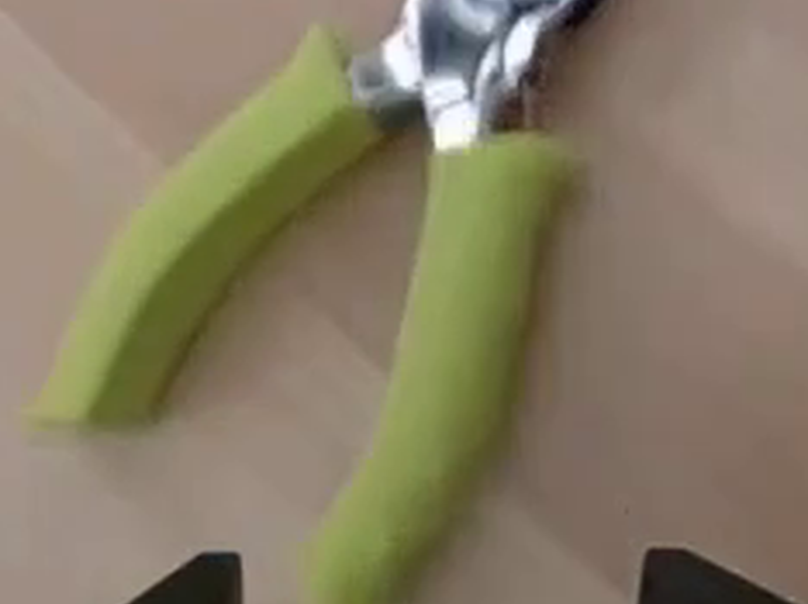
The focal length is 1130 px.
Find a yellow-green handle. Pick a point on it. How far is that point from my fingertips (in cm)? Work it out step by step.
Where the fingertips would meet: at (456, 602), depth: about 10.9 cm
Yellow-green handle: at (502, 181), depth: about 15.5 cm
Forward = object depth - fingertip depth = 15.5 - 10.9 = 4.6 cm
Right of the fingertips: about 1.1 cm
Down from the fingertips: about -5.0 cm
Distance = sqrt(forward^2 + right^2 + down^2) = sqrt(4.6^2 + 1.1^2 + (-5.0)^2) = 6.9 cm
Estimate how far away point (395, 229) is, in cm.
17.5
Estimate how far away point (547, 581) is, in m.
0.165
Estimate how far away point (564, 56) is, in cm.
16.6
